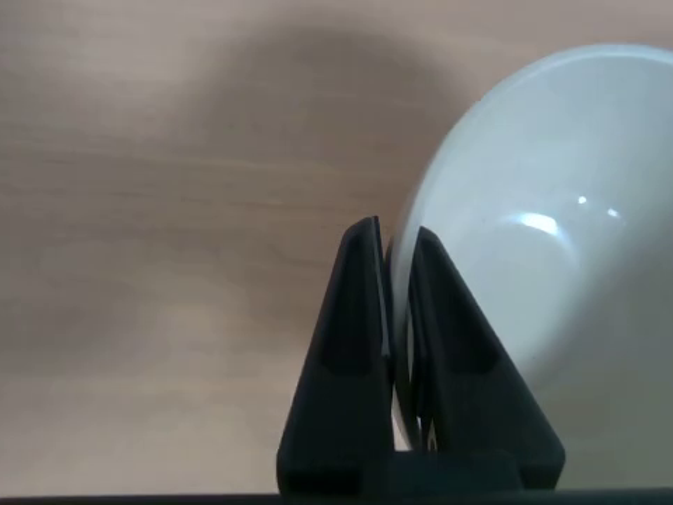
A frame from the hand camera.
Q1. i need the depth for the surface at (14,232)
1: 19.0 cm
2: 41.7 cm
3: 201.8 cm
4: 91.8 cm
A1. 1

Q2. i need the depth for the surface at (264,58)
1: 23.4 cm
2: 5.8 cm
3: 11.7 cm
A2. 1

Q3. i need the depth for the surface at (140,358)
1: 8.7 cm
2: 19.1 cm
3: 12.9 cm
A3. 2

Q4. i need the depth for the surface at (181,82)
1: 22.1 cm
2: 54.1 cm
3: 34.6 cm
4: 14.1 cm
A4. 1

